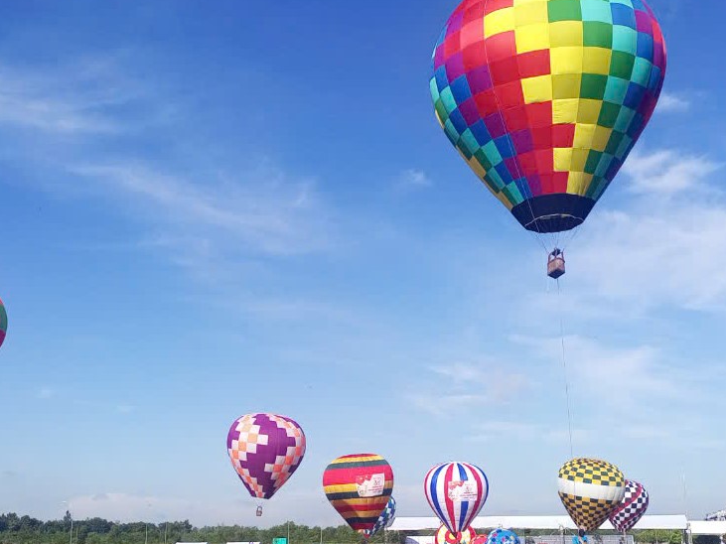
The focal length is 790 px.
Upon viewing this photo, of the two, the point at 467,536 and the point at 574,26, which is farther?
the point at 467,536

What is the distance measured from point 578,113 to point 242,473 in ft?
148

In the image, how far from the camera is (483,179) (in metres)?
31.2

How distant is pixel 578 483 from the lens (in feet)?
158

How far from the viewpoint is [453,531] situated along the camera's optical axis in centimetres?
6512

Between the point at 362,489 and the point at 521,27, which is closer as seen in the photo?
the point at 521,27

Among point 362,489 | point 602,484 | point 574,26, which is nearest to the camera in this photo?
point 574,26

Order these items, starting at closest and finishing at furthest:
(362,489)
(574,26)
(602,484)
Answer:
1. (574,26)
2. (602,484)
3. (362,489)

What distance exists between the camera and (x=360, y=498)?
5810 centimetres

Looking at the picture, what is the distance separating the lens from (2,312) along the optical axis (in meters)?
47.0

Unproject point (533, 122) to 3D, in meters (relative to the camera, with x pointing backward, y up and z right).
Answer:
(-27.96, 5.30, 6.04)

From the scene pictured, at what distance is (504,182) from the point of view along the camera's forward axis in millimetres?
29965

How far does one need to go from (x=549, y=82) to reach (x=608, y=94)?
2.21m

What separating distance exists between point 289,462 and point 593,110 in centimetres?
4307

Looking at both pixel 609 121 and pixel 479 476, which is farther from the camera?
pixel 479 476

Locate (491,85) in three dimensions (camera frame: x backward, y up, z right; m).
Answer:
(-28.47, 6.75, 4.63)

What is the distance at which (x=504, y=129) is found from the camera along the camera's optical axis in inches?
1131

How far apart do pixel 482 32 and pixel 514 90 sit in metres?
2.60

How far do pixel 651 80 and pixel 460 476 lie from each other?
4213 centimetres

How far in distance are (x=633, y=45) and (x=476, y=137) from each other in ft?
20.7

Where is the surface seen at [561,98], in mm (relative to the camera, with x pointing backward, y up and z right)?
(-27500, 6043, 6908)

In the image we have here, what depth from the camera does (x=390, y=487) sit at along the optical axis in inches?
2322

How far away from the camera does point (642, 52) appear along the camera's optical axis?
92.7 feet
